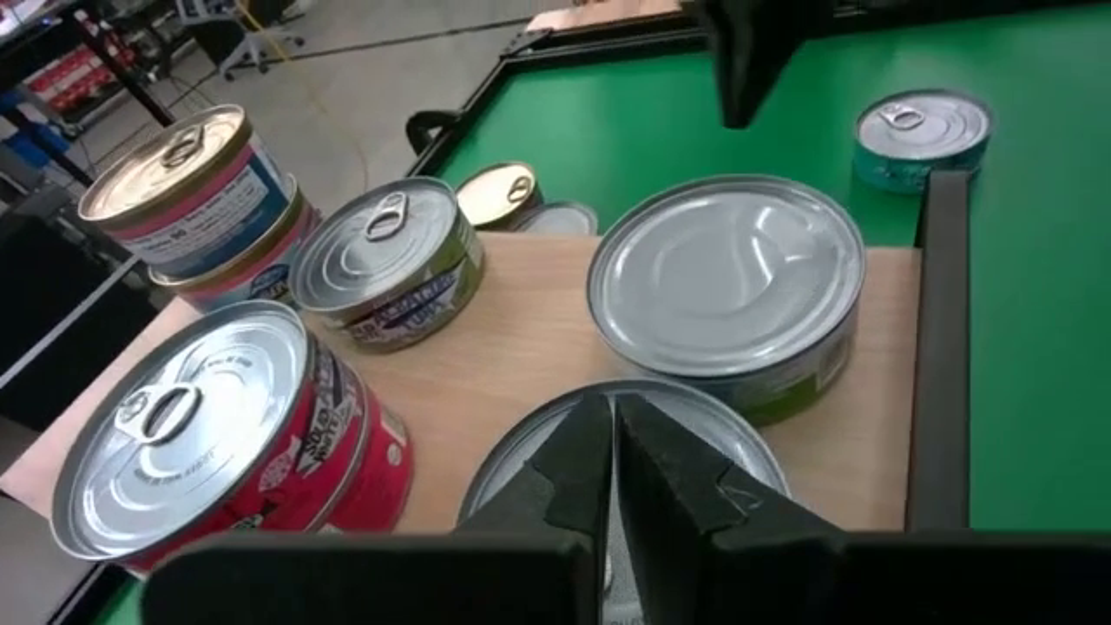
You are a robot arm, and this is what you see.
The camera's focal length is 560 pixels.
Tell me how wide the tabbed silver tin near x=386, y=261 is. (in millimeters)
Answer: Best guess: 76 millimeters.
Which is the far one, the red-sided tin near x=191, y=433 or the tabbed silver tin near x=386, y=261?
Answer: The more distant is the tabbed silver tin.
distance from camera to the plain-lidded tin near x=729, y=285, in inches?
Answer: 6.6 inches from the camera.
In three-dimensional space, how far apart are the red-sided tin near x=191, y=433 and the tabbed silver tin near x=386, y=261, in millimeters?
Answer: My estimate is 104 millimeters.
